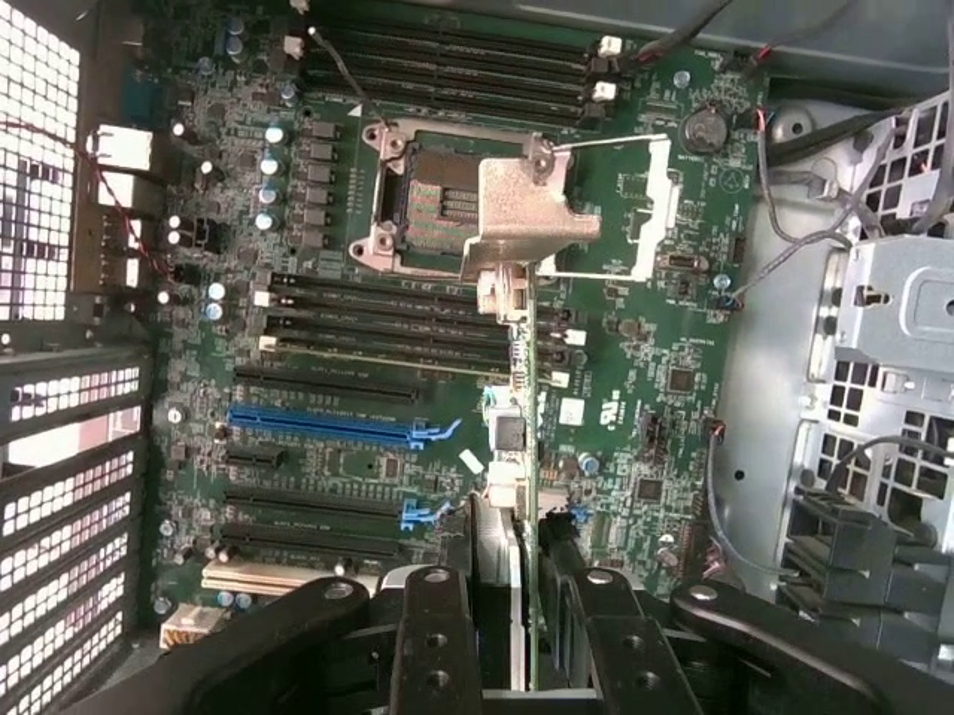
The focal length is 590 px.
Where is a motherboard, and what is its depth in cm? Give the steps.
Position in the image: (343, 401)
Opposite edges: (155, 307), (737, 307)
Size in the image = 737 − 155 = 582 px
Real size ≈ 28.3 cm
Depth = focal length × real size / size in the image = 590 × 28.3 / 582 = 28.7 cm
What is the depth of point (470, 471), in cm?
29.8
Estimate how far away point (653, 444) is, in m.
0.296
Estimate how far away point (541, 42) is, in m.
0.277
